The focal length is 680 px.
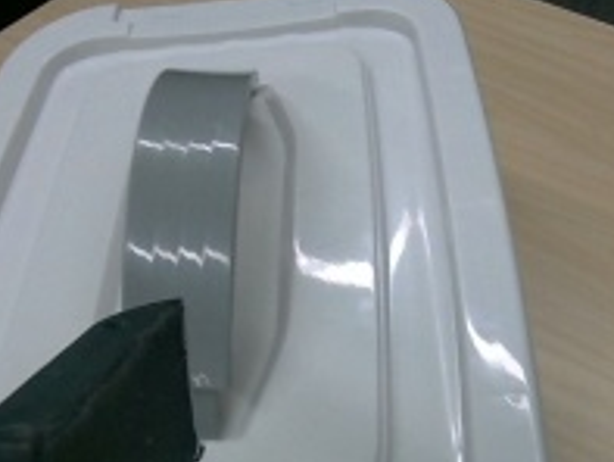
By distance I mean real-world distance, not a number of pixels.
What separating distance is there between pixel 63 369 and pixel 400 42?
0.197 metres

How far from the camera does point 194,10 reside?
27.3 cm

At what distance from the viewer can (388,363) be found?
0.169 m

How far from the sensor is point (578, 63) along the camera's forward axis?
1.371 ft

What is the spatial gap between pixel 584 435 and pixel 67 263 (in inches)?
8.33

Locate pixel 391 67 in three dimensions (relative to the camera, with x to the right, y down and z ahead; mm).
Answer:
(30, -56, 238)

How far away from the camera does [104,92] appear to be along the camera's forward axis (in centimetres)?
25.8

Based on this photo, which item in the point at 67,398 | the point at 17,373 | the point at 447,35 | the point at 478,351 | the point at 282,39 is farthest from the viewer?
the point at 282,39

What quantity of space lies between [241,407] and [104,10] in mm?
179

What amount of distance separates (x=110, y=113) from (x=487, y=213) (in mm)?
139

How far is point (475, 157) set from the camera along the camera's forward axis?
19.7 cm

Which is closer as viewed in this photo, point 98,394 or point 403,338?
point 98,394

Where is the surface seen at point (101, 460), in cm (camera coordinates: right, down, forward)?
(-2.1, 2.4, 7.1)

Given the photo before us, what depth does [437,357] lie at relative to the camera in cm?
16.5

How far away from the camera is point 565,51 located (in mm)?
428

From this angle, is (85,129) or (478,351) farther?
(85,129)

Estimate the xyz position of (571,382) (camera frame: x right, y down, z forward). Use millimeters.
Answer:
(119, 68, 286)

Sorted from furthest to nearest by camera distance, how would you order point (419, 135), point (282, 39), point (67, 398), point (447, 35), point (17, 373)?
1. point (282, 39)
2. point (447, 35)
3. point (419, 135)
4. point (17, 373)
5. point (67, 398)

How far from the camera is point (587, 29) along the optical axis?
438 millimetres

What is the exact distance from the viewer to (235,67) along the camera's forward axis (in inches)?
10.07

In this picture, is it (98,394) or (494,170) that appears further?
(494,170)

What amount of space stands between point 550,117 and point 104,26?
0.820 feet
